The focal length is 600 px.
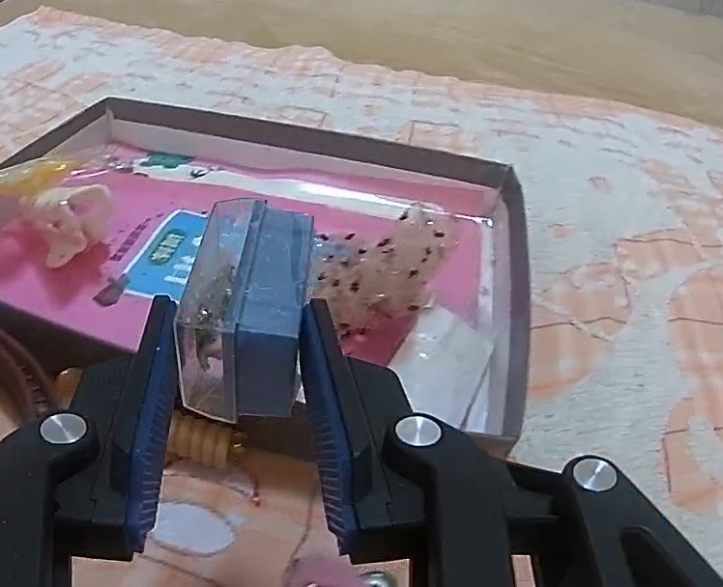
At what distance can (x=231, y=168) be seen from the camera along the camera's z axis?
0.410 meters

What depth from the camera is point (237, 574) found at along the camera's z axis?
0.190m

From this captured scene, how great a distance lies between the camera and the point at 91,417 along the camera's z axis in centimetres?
8.1

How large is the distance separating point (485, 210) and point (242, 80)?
0.291 meters

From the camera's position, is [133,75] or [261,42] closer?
[133,75]

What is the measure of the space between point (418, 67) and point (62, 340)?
0.542 m

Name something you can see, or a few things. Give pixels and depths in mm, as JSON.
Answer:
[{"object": "small blue case", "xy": [245, 309], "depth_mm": 118}]

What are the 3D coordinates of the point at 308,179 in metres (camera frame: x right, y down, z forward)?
(-0.036, -0.079, 0.404)

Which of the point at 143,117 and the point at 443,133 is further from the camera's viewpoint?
the point at 443,133

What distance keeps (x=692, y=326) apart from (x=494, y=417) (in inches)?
6.35

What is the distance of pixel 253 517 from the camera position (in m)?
0.210

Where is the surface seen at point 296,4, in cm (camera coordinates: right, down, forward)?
(-9.4, -46.1, 86.8)

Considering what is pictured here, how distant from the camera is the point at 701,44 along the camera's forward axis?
107.6 cm

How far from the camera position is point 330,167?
40.3cm

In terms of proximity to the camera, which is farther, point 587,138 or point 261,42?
point 261,42

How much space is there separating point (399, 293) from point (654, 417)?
5.68 inches

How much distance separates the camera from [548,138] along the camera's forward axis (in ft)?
1.658

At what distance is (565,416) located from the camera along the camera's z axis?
0.865 ft
